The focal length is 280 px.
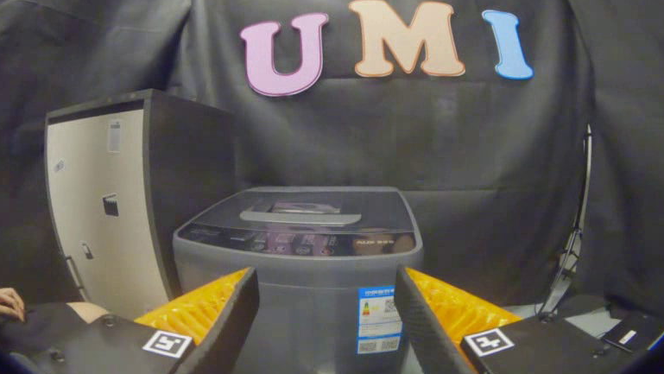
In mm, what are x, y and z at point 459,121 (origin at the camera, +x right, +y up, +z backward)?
(371, 211, -740)

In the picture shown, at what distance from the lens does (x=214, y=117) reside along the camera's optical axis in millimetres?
535

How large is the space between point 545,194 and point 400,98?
613mm

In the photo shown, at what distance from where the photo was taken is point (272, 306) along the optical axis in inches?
14.11

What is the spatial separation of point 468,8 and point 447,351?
0.999 metres

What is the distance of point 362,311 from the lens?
354mm

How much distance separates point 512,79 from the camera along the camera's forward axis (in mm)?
687

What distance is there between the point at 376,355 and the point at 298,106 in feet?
2.454

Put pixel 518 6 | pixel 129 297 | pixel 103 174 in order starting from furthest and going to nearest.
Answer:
pixel 518 6
pixel 129 297
pixel 103 174

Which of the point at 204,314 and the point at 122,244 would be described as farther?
the point at 122,244

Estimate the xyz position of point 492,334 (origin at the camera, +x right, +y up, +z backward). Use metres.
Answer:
(0.052, -0.058, -0.070)

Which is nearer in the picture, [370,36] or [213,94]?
[370,36]

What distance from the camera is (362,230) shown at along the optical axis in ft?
1.368

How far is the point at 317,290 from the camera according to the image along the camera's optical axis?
0.346 meters

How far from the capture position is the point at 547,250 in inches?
31.69

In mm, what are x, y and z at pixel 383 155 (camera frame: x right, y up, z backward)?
(148, 103, -794)

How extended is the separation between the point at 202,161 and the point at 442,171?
0.632 m

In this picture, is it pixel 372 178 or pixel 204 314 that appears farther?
pixel 372 178

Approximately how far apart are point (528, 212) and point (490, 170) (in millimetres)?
233

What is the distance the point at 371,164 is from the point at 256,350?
62.1 cm

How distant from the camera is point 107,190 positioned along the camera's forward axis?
1.207ft

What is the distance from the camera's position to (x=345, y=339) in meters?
0.368

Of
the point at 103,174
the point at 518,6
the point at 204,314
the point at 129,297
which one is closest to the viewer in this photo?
the point at 204,314
